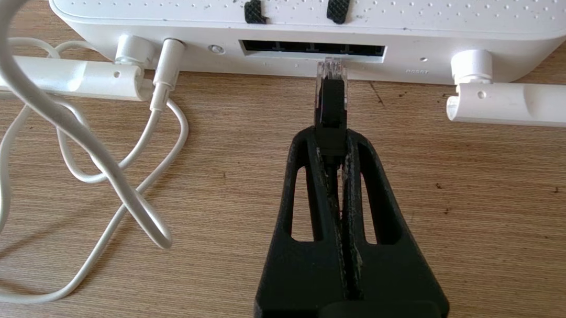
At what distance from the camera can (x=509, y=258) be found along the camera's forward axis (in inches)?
4.89

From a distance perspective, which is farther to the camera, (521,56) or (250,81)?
(250,81)

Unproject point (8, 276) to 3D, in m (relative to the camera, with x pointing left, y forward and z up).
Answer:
(0.121, 0.157, -0.052)

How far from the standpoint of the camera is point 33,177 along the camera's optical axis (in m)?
0.169

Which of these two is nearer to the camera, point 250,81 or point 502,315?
point 502,315

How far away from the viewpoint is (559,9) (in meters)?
0.104

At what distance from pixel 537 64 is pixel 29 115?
0.235 meters

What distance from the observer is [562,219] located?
124 millimetres

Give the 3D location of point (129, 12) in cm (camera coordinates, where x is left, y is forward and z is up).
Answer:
(5.7, 12.8, 5.4)

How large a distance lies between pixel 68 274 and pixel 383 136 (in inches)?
5.87

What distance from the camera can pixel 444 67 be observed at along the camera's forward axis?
5.10 inches

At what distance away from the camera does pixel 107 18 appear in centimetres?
12.9

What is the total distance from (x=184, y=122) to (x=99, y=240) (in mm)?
63

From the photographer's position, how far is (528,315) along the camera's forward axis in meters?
0.117

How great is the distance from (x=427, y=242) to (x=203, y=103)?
11.6 cm

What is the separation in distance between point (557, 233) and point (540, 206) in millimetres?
11

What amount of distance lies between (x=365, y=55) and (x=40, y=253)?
0.544 ft

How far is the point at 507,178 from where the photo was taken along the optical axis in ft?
0.433

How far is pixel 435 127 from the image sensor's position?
0.143 m

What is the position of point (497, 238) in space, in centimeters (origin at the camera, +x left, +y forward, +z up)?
(-8.3, 12.7, -3.1)
